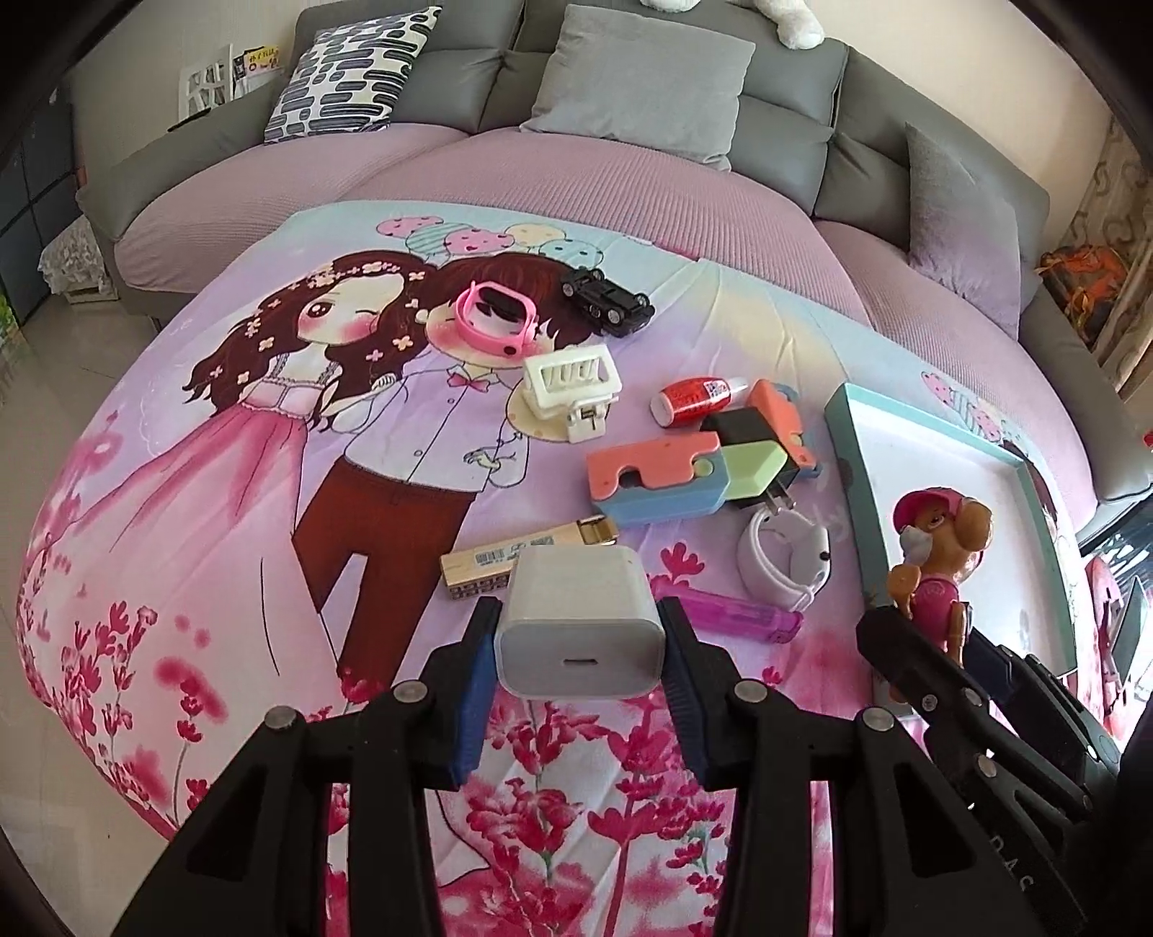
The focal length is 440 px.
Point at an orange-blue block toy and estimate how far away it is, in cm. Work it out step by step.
Position in the image: (656, 483)
Endpoints: (683, 434), (694, 516)
Size in the image = √((694 − 683)² + (516 − 434)²) = 83 px
True size ≈ 4.2 cm
Distance = focal length × true size / size in the image = 440 × 4.2 / 83 = 22.3 cm
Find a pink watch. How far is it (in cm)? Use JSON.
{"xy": [498, 317], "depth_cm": 29.1}
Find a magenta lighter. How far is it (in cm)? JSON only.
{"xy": [742, 613], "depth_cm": 19.4}
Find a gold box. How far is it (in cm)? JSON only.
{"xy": [483, 567], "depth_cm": 18.2}
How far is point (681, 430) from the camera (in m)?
0.263
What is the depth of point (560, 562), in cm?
12.5
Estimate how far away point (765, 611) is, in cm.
19.5
